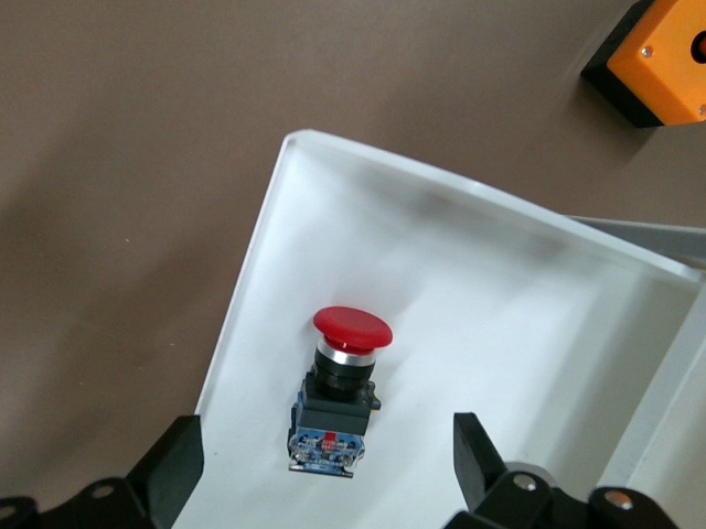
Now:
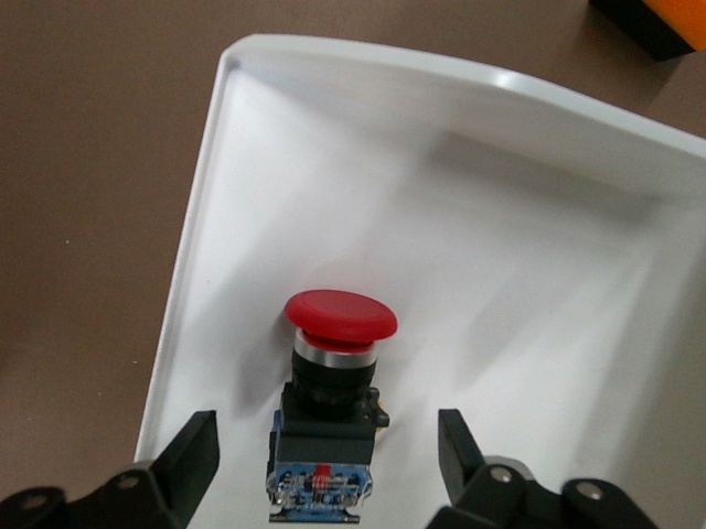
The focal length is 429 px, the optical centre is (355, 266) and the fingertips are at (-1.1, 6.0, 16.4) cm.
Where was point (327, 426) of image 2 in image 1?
[339, 405]
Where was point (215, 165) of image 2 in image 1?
[271, 213]
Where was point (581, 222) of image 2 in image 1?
[540, 269]
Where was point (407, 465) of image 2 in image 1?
[392, 438]
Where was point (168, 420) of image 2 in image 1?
[219, 391]
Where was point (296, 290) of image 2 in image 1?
[322, 305]
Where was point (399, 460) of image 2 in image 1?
[386, 434]
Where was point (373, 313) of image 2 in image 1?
[376, 328]
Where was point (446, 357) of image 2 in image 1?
[429, 363]
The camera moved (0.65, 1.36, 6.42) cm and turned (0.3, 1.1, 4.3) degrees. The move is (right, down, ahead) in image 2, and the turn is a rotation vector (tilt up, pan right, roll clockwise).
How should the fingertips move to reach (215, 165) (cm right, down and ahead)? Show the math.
Match in image 1: (271, 213)
Lens distortion: small
With the camera's turn undone = (271, 213) rotated by (-0.3, -1.1, -4.3) degrees = (259, 222)
Disparity in y = 222 - 165 = 57 px
Pixels from centre = 222 - 266 = -44 px
Depth = (focal length * move down - pixels from centre * move ahead) / disparity = (429 * 1.36 - (-44) * 6.42) / 57 = (583.44 - (-282.48)) / 57 = 865.92 / 57 = 15.2 cm
Right of the camera = (x - centre x) * depth / focal length = (215 - 355) * 15.2 / 429 = -5.0 cm
Down from the camera = (y - centre y) * depth / focal length = (165 - 266) * 15.2 / 429 = -3.6 cm
Offset = (right, down, depth) - fingertips = (-5.0, -3.6, 15.2) - (-1.1, 6.0, 16.4) = (-3.9, -9.6, -1.2) cm
Would the fingertips close on that exact spot? no
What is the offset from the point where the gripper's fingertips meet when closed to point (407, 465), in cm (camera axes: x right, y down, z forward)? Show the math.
Match in image 1: (392, 438)
Lens distortion: small
With the camera's turn undone = (392, 438) rotated by (-0.3, -1.1, -4.3) degrees = (397, 437)
Disparity in y = 437 - 465 = -28 px
Pixels from centre = 437 - 266 = 171 px
Depth = (focal length * move down - pixels from centre * move ahead) / disparity = (429 * 1.36 - 171 * 6.42) / (-28) = (583.44 - 1097.82) / (-28) = -514.38 / (-28) = 18.4 cm
Right of the camera = (x - centre x) * depth / focal length = (407 - 355) * 18.4 / 429 = 2.2 cm
Down from the camera = (y - centre y) * depth / focal length = (465 - 266) * 18.4 / 429 = 8.5 cm
Offset = (right, down, depth) - fingertips = (2.2, 8.5, 18.4) - (-1.1, 6.0, 16.4) = (3.3, 2.5, 2.0) cm
Would the fingertips close on that exact spot? no
